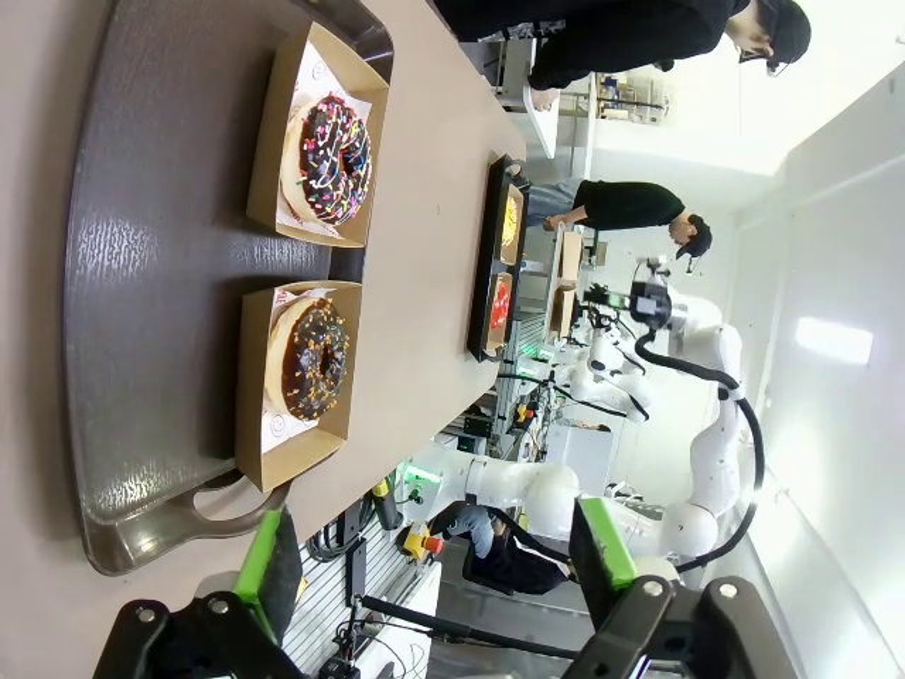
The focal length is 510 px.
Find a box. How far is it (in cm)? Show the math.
Pixel: (272, 467)
Opposite edges: (290, 479), (302, 284)
Size in pixels = sqrt((302 - 290)^2 + (479 - 284)^2) = 195 px
True size: about 14.6 cm
Distance = focal length * true size / size in pixels = 510 * 14.6 / 195 = 38.2 cm
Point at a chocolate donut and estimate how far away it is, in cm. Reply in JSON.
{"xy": [325, 169], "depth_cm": 33.1}
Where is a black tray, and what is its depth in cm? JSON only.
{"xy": [501, 173], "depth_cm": 86.4}
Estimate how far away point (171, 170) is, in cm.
24.7
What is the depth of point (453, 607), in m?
3.732
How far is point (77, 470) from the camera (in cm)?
21.0
